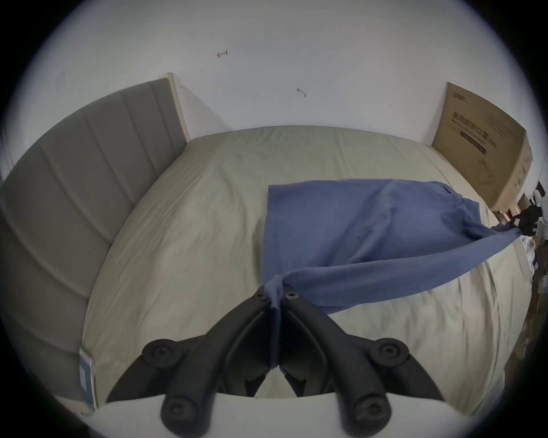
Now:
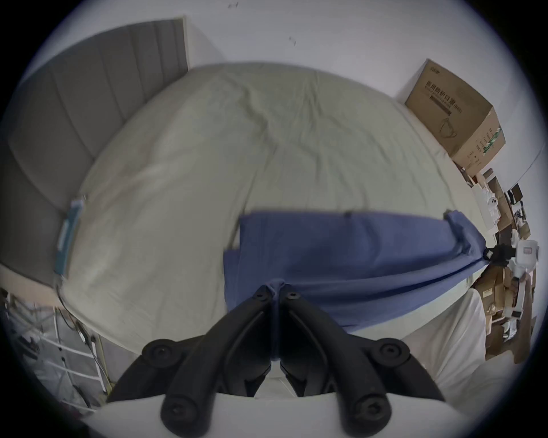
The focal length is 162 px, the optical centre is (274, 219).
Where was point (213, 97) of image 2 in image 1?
[196, 229]
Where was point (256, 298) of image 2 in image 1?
on the gripper
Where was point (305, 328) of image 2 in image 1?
on the gripper
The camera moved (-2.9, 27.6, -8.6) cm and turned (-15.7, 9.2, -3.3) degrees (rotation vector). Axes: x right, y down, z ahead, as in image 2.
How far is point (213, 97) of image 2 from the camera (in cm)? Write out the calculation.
In image 1: (196, 229)
Lens distortion: too large to triangulate
Estimated depth ~ 35.3 cm
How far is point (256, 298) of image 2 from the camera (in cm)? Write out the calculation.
In image 1: it moves with the camera, so can't triangulate
Estimated depth ~ 9.0 cm
